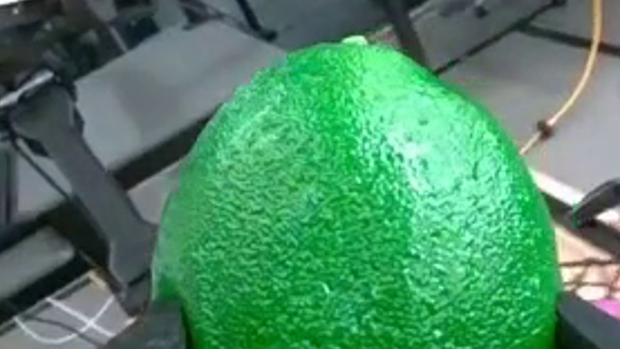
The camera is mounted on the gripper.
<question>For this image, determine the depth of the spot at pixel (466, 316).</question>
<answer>approximately 8.7 centimeters</answer>
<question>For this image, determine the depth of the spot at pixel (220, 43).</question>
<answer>approximately 130.3 centimeters</answer>
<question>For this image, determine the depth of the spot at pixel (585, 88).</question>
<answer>approximately 267.7 centimeters</answer>
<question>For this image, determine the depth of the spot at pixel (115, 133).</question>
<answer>approximately 114.1 centimeters</answer>
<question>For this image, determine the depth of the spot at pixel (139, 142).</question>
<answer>approximately 106.4 centimeters</answer>
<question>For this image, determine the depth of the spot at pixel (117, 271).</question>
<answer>approximately 67.8 centimeters</answer>
